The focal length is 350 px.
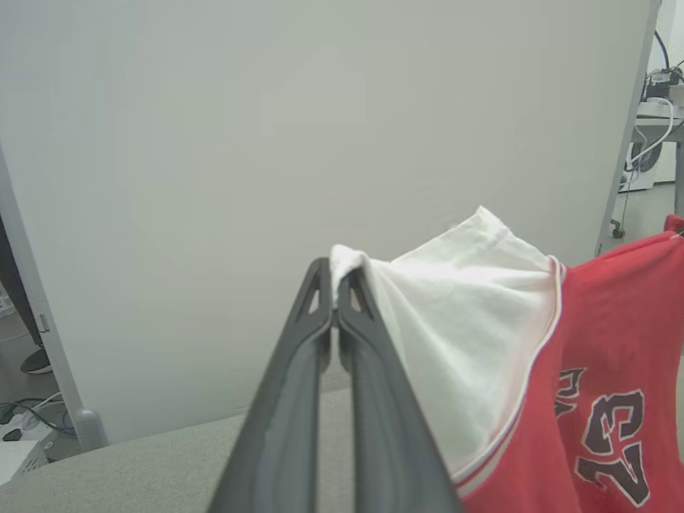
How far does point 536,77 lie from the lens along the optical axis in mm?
665

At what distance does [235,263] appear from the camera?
62.3 cm

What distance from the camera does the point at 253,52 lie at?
1.656 ft

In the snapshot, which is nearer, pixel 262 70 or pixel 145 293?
pixel 262 70

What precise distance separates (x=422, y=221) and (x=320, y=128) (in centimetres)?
27.7

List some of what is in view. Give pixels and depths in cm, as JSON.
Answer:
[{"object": "pale wall panel", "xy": [292, 142], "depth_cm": 57.2}]

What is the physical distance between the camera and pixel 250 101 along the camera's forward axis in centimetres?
52.9

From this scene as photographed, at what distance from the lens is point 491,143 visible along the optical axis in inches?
27.14

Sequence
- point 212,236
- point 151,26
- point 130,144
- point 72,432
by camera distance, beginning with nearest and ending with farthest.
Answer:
point 151,26 → point 130,144 → point 212,236 → point 72,432

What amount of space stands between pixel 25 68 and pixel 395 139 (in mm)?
570

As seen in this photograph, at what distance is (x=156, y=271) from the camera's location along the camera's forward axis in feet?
1.920

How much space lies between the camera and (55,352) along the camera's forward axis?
58.7cm

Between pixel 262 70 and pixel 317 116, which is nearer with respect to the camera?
pixel 262 70

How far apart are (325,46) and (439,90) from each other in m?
0.218

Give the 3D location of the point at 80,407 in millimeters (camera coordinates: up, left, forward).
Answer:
(-297, 511, 643)

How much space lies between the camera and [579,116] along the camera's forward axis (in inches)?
28.63

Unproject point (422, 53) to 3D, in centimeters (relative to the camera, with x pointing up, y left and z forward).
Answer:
(34.6, -13.6, 58.4)

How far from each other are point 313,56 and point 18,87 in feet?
1.398
